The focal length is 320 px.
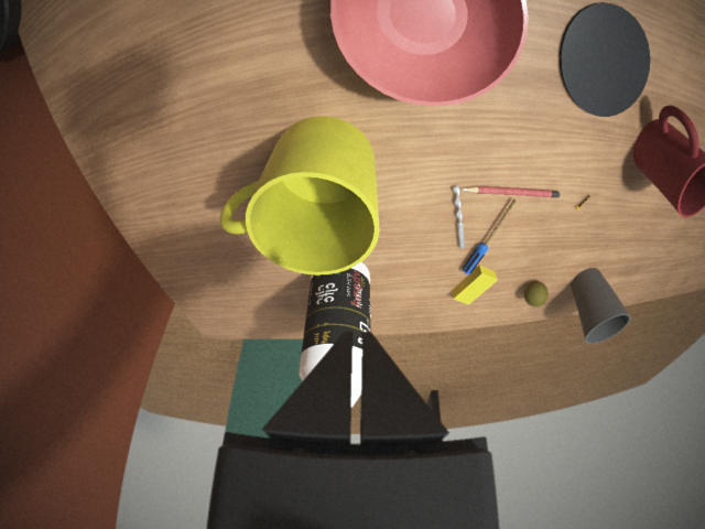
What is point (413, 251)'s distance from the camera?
0.336m

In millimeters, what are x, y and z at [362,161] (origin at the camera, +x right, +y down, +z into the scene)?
(7, -69, 205)

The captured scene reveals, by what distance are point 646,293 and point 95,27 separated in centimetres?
82.1

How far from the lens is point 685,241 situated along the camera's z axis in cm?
29.7

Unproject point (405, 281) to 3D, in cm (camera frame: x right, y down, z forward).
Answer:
(6.4, 2.0, 37.4)

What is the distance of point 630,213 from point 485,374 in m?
2.515

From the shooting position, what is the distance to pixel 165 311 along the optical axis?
549mm

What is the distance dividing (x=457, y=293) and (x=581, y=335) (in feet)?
7.862

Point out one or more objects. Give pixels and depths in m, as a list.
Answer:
- pen (513, 191): 0.264 m
- coaster (604, 60): 0.159 m
- screwdriver (483, 246): 0.314 m
- block (474, 284): 0.354 m
- mug (313, 206): 0.281 m
- bowl (431, 45): 0.179 m

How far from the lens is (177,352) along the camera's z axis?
90.15 inches

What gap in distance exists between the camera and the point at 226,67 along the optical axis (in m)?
0.194

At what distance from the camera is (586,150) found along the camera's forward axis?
228 millimetres

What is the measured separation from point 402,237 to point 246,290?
21.2 centimetres

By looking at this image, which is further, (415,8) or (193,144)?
(193,144)

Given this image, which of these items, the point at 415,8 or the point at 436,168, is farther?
the point at 436,168

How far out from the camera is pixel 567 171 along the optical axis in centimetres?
24.8

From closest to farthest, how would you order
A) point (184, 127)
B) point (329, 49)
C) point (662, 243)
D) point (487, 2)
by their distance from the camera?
point (487, 2), point (329, 49), point (184, 127), point (662, 243)

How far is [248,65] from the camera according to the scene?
0.636ft
